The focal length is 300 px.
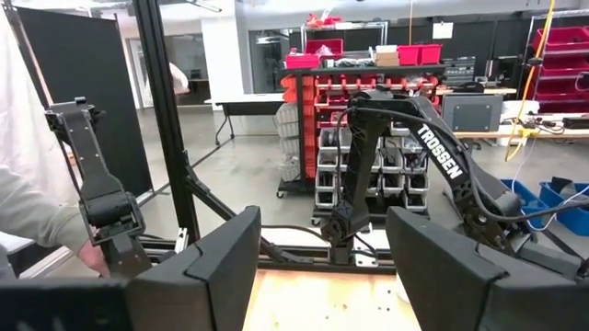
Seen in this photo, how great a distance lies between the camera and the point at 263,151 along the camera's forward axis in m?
4.23

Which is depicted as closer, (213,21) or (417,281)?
(417,281)

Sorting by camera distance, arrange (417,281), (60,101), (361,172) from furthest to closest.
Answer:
(60,101), (361,172), (417,281)

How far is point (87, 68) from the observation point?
93.90 inches

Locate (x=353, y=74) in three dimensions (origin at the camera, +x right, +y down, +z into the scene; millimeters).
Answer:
(423, -673, 2164)

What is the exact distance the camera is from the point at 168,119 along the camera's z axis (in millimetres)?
610

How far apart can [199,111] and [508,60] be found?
16.299 ft

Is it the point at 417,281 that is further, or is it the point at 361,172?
the point at 361,172

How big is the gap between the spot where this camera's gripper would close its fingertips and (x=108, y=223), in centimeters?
40.5

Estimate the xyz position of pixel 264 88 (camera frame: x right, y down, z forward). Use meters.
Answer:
(-0.523, -1.322, 5.007)

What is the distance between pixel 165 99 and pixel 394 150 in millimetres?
1931

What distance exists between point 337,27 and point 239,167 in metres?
2.25

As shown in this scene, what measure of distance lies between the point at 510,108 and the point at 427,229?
2.90m

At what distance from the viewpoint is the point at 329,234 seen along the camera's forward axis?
0.68 metres

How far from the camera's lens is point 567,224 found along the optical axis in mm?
2221

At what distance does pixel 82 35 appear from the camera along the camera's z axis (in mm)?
2342

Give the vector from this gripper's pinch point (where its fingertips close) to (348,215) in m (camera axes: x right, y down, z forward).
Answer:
(0.100, 0.083, 0.516)

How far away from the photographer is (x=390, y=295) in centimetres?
61.3

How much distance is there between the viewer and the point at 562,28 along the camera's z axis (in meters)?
3.69

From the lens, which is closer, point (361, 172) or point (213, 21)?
point (361, 172)

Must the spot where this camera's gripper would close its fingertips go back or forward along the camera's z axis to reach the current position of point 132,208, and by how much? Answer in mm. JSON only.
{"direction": "forward", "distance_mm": 315}

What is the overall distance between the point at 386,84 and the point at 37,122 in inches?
95.89

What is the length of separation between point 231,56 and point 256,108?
1.20 m

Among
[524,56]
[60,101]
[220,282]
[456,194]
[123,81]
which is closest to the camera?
[220,282]

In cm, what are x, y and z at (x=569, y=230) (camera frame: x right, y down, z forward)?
(204.0, 47.0, 219.9)

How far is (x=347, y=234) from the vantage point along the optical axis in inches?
25.15

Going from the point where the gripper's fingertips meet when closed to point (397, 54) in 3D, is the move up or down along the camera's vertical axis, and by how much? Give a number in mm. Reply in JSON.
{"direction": "up", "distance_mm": 776}
